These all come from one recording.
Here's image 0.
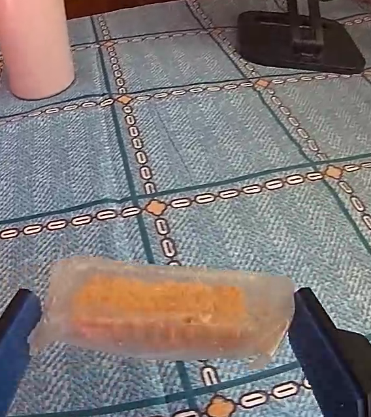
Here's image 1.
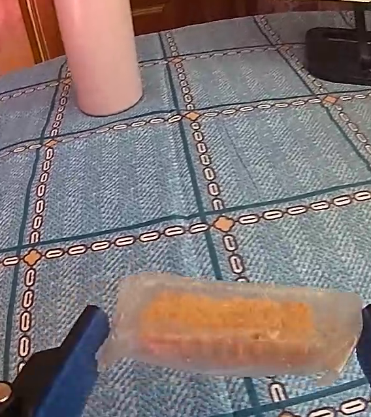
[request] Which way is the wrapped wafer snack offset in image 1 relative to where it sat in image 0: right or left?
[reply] right
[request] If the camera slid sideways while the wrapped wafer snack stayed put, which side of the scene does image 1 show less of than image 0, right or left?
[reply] right
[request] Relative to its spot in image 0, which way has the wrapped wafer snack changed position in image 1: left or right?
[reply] right
